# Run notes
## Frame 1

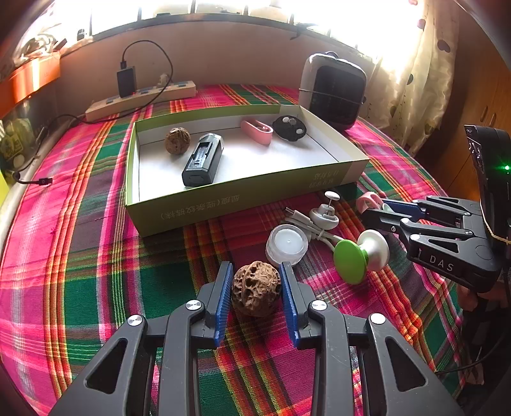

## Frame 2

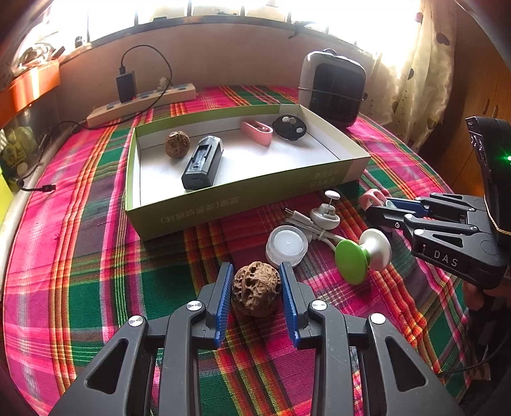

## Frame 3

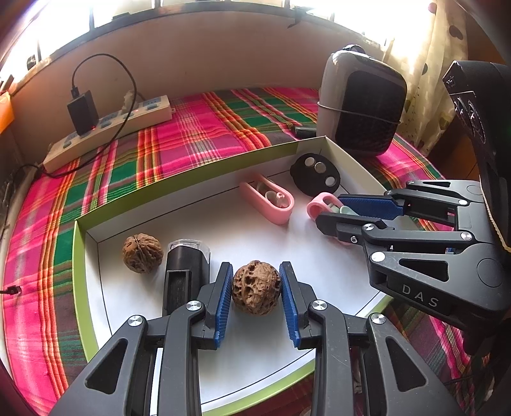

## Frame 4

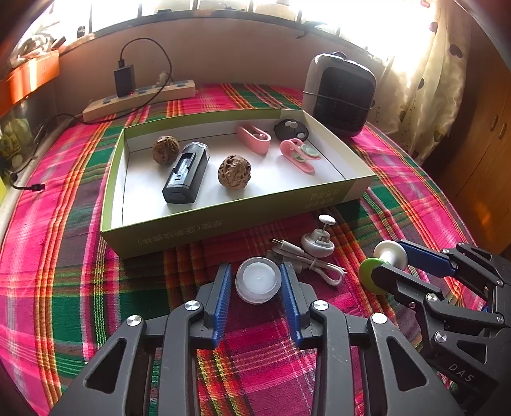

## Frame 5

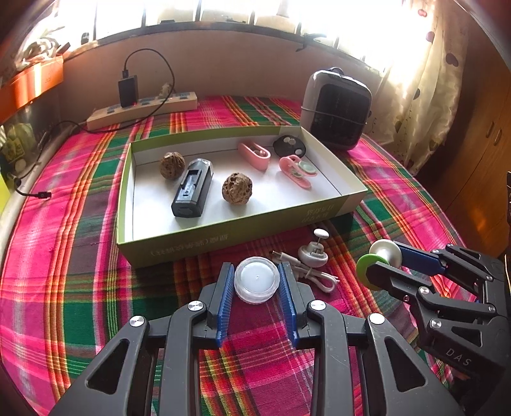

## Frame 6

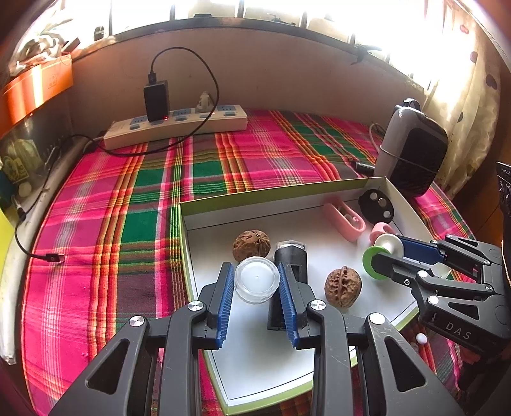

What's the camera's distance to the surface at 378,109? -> 44.4 cm from the camera.
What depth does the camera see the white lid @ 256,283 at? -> The camera is 11.1 cm from the white lid @ 256,283.
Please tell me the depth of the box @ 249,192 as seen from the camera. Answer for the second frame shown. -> 14.7 cm from the camera.
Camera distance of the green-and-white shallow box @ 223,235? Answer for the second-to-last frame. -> 14.4 cm or so.
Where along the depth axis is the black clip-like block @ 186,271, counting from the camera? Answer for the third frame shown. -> Its depth is about 10.3 cm.
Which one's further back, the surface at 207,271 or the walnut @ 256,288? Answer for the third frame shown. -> It's the surface at 207,271.
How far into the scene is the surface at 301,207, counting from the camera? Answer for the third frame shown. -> Roughly 16.8 cm from the viewpoint.
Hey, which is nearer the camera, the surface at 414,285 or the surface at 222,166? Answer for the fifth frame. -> The surface at 414,285 is closest.
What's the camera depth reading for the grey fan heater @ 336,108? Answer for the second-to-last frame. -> About 25.8 cm.
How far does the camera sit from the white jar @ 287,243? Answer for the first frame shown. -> Depth: 12.9 cm.
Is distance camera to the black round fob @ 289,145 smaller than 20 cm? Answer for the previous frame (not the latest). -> no
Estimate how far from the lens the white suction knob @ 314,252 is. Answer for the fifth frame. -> About 15.0 cm.
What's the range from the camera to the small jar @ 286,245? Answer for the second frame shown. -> I'd say 12.8 cm.
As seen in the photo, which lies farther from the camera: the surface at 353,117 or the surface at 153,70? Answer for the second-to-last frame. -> The surface at 153,70 is the farther one.
